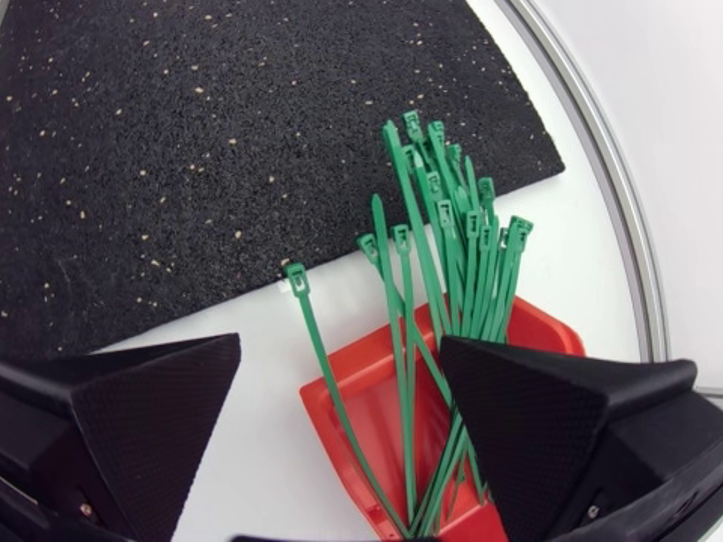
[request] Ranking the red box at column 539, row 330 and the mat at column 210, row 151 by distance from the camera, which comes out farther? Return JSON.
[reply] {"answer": "mat"}
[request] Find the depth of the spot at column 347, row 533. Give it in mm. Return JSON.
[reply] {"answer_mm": 238}
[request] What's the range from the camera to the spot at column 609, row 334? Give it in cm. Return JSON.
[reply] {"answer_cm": 33.7}
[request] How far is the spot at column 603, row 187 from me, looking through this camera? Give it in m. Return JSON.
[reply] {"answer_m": 0.351}
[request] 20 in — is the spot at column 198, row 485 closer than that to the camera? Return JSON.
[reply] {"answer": true}
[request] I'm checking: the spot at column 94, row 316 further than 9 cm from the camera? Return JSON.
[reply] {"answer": true}
